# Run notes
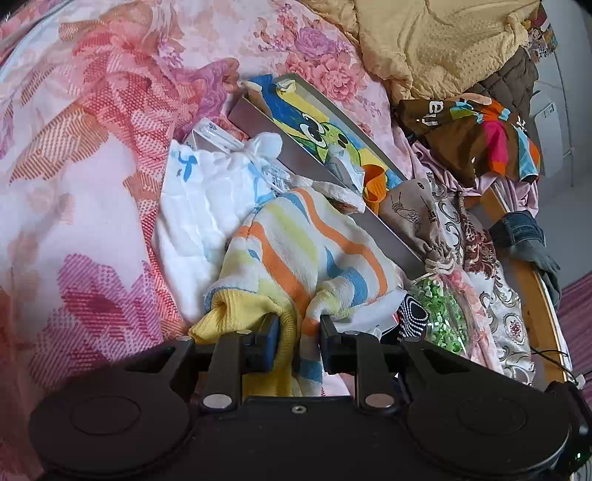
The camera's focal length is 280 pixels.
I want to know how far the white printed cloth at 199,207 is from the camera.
About 0.150 m from the camera.
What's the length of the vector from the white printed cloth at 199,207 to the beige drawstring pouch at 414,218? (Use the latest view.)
Around 0.324 m, point to point.
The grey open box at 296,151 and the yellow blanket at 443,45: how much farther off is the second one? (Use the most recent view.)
The yellow blanket at 443,45 sits 0.365 m further back.
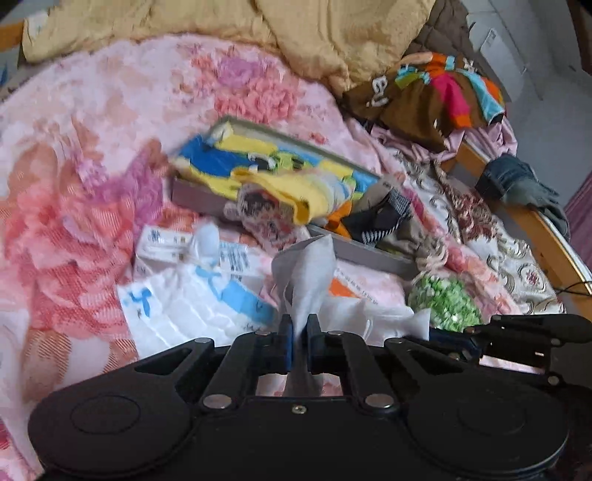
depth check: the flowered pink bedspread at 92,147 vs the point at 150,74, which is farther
It's the point at 150,74.
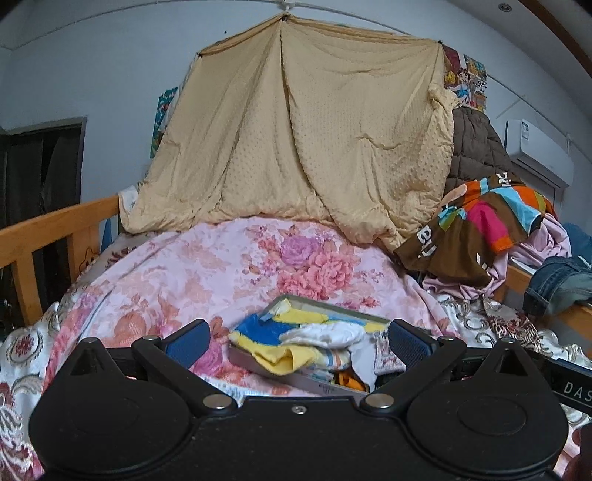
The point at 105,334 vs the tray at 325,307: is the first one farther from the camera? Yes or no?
No.
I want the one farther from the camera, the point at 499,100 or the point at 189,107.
The more distant is the point at 499,100.
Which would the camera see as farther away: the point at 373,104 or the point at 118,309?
The point at 373,104, it's more distant.
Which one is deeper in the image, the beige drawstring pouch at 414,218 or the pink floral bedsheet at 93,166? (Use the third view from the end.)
The beige drawstring pouch is farther.
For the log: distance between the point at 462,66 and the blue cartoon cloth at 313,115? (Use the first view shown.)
The distance is about 0.644 m.
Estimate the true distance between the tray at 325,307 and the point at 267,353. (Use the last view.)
It's about 0.245 m.
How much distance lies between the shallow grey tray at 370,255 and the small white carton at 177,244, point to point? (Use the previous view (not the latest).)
My estimate is 0.232 m.
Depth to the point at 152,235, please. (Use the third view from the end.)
The camera is 0.119 m from the point at 152,235.
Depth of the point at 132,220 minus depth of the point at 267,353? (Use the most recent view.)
That's about 0.269 m.
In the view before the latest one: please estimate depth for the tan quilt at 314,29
Roughly 0.690 m from the viewpoint.
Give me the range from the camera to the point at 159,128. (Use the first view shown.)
About 0.107 m.
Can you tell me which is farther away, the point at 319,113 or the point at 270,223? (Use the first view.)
The point at 319,113 is more distant.
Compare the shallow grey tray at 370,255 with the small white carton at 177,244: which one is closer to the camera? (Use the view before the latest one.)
The small white carton is the nearer one.
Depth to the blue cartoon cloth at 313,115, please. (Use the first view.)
The depth is 0.463 m.
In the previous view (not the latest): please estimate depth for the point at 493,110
Roughly 0.568 m.
